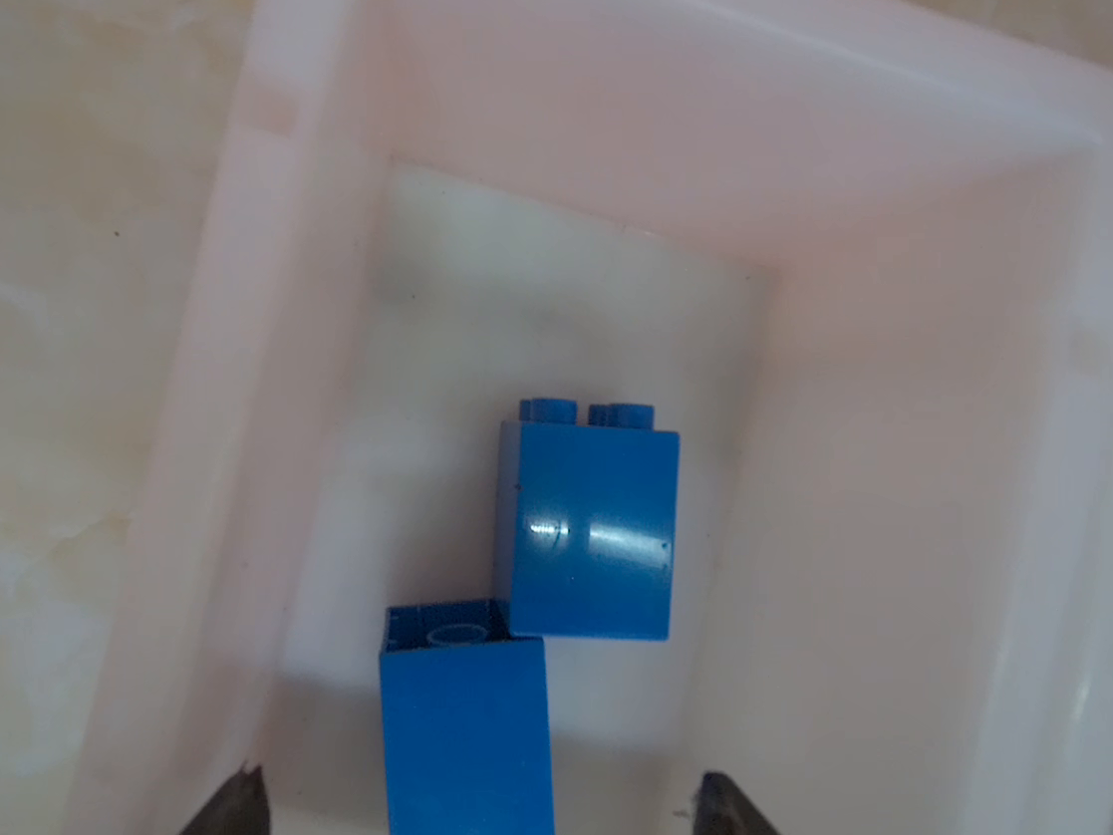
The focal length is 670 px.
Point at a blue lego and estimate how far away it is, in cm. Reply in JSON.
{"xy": [464, 678], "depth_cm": 12.9}
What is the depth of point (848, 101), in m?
0.092
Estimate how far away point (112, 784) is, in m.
0.079
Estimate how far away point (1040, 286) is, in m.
0.092
